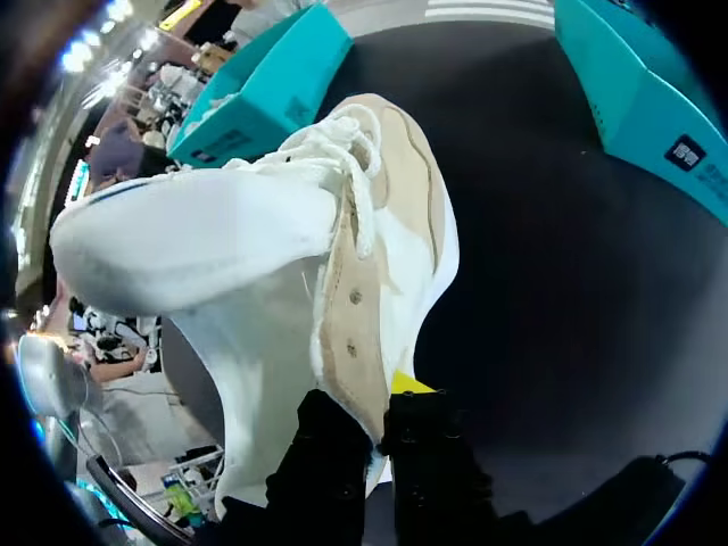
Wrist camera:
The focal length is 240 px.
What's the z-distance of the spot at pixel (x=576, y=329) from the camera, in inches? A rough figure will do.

Looks like 6 inches.

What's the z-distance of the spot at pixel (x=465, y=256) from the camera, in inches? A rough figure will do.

Looks like 8 inches.

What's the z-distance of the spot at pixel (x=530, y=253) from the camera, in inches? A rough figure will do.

Looks like 7 inches.

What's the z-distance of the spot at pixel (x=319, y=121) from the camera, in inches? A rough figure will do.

Looks like 12 inches.

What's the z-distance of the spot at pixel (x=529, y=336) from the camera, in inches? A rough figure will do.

Looks like 7 inches.

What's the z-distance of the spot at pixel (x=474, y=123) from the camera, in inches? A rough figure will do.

Looks like 8 inches.

